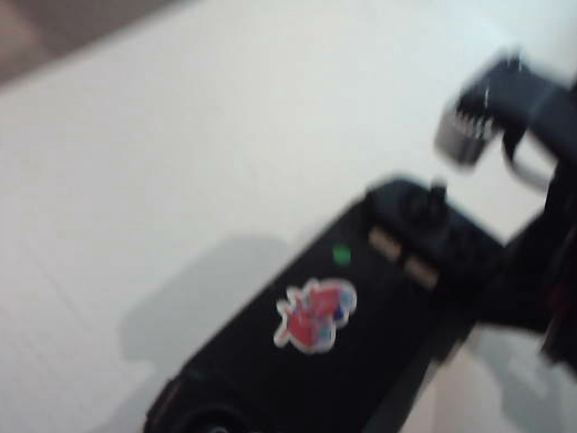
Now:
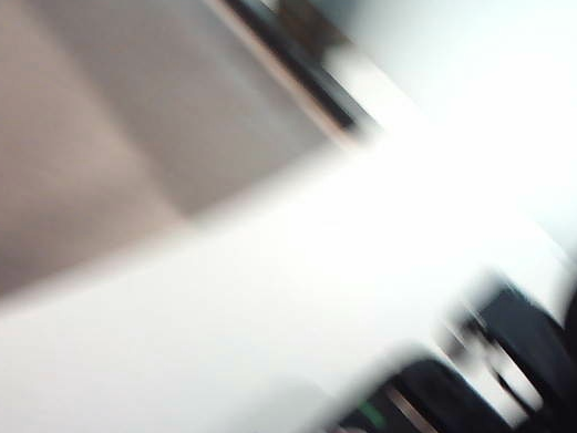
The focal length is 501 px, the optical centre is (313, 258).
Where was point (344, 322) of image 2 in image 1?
[284, 148]
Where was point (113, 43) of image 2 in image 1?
out of view
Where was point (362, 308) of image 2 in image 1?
[304, 129]
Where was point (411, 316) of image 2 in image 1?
[365, 133]
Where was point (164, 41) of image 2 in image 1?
out of view
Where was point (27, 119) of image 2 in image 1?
out of view
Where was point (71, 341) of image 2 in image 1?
out of view
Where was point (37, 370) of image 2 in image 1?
out of view
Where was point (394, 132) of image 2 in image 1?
out of view
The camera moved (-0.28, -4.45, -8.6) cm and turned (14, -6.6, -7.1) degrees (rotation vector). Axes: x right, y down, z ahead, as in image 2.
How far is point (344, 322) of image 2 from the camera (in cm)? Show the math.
In image 1: (284, 148)
Lens distortion: small
With the camera's turn undone = (284, 148) rotated by (-14, 6.6, 7.1) degrees = (348, 273)
Disparity in y = 273 - 322 = -49 px
Pixels from centre = 273 - 258 = 15 px
Depth = (focal length * move down - pixels from centre * move ahead) / disparity = (501 * (-4.45) - 15 * (-8.6)) / (-49) = (-2229.45 - (-129)) / (-49) = -2100.45 / (-49) = 42.9 cm
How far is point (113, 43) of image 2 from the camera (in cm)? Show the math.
In image 1: out of view, so can't triangulate
Depth by eye ≈ 161.8 cm
